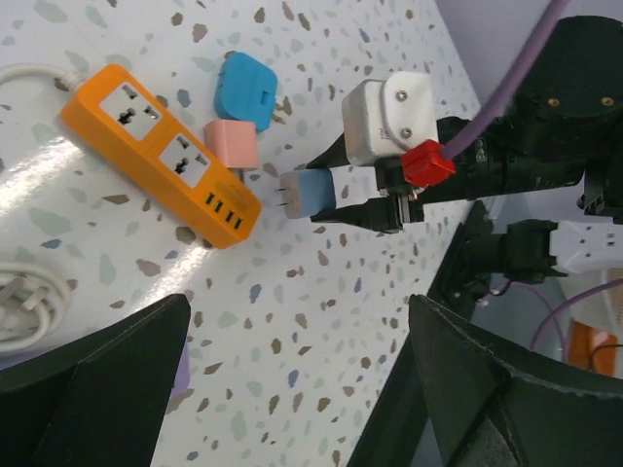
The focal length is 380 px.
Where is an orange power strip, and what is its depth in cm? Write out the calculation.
Pixel: (111, 112)
Edges: (83, 85), (246, 238)
Size in the image = sqrt((246 - 83)^2 + (238 - 85)^2) = 224 px
Real size ≈ 15.6 cm
Distance from the camera = focal length * real size / size in the image = 380 * 15.6 / 224 = 26.5 cm
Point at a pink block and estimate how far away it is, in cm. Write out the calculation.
Pixel: (230, 138)
Edges: (231, 121), (231, 167)
Size in the image = 167 - 121 = 46 px
Real size ≈ 4.1 cm
Distance from the camera = focal length * real size / size in the image = 380 * 4.1 / 46 = 33.9 cm
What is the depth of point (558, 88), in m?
0.183
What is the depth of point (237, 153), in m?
0.331
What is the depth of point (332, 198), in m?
0.354
